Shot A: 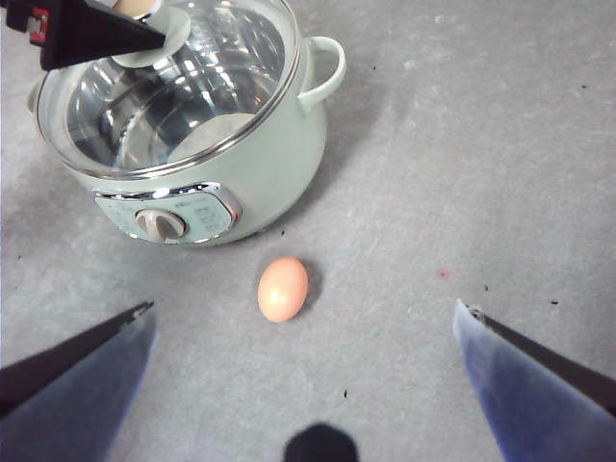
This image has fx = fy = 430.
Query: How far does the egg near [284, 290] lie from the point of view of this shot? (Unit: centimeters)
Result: Around 36.7cm.
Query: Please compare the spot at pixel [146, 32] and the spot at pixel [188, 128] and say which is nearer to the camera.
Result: The spot at pixel [146, 32].
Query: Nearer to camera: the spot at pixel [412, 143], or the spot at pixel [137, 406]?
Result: The spot at pixel [137, 406].
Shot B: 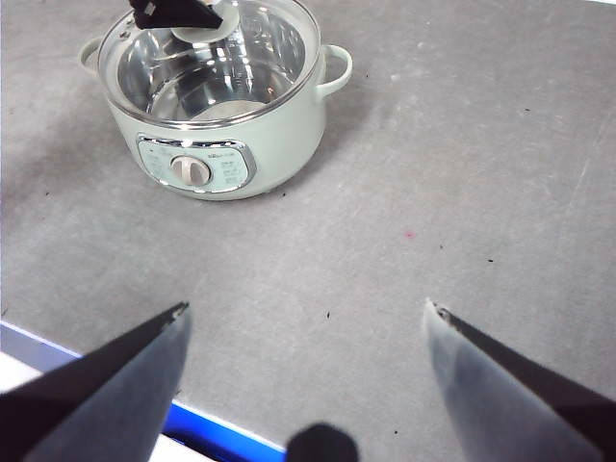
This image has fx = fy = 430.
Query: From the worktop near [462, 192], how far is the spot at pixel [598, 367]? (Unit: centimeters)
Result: Around 22.3cm.
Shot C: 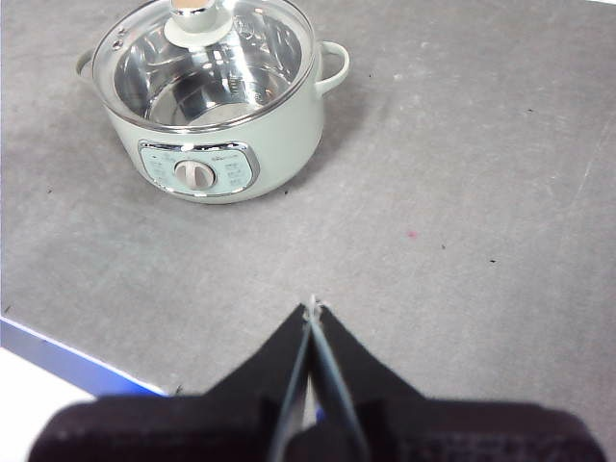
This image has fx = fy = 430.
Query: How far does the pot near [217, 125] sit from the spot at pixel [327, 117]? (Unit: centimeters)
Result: Around 22.0cm.
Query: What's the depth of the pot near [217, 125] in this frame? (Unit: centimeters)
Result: Around 40.8cm.
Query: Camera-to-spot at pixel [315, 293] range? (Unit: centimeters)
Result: Around 46.1cm.
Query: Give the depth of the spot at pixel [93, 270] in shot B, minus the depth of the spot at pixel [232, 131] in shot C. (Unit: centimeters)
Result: 7.2cm.
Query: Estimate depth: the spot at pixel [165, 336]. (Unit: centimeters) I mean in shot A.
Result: Around 40.6cm.
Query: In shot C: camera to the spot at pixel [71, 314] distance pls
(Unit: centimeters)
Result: Around 46.0cm.
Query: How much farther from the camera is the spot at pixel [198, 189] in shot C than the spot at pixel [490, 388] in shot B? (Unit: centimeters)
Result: 37.2cm.
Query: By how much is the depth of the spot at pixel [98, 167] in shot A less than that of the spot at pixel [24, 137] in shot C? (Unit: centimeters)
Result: 26.0cm.
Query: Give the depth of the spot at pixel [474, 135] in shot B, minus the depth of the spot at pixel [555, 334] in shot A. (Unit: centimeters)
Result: 21.8cm.
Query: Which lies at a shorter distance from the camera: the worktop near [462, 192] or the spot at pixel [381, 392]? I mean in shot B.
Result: The spot at pixel [381, 392].
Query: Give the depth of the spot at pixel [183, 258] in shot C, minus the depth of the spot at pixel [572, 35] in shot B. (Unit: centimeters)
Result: -16.5cm.
